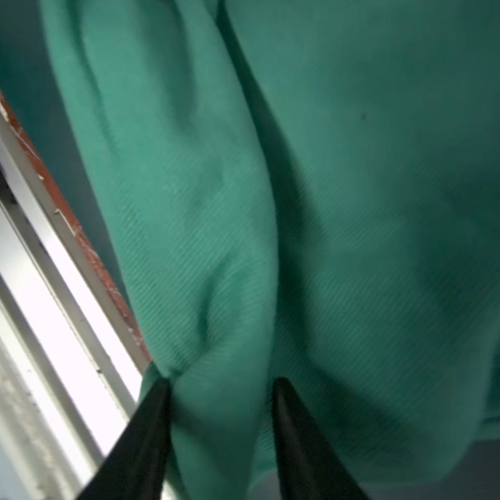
Reaching the pants at (374, 193) means the fingers travel 5.3 cm right, 5.7 cm up and 2.9 cm forward.
